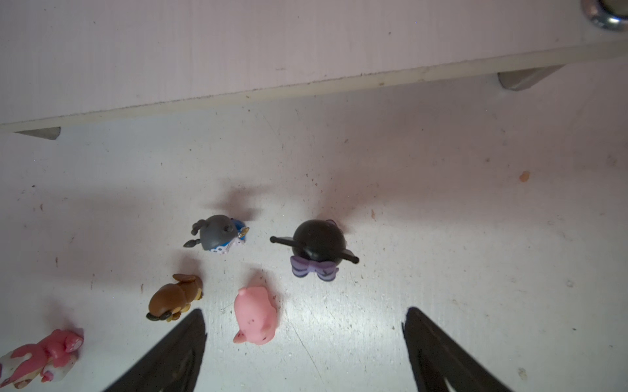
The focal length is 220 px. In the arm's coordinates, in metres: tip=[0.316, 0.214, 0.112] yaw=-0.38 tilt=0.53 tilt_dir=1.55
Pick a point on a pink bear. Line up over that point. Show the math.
Pink bear: at (44, 356)
Going straight down, the gripper lands at: (319, 282)
Gap right in the image ≈ -0.288 m
Gap up in the image ≈ -0.102 m
Image right, in the arm's axes = (cos(yaw), sin(yaw)) = (cos(-0.38), sin(-0.38)) = (0.929, -0.371)
Image up, in the arm's axes = (-sin(yaw), cos(yaw)) = (0.371, 0.929)
Move = gap right × image right + gap up × image up = -0.288 × (0.929, -0.371) + (-0.102) × (0.371, 0.929) = (-0.305, 0.012) m
Goal = tip + move = (0.316, 0.214) + (-0.305, 0.012) = (0.011, 0.226) m
Distance to move = √((-0.305)² + 0.012²) = 0.305 m
Lined up before the move (within 0.02 m)? 0.305 ≥ 0.02, so no
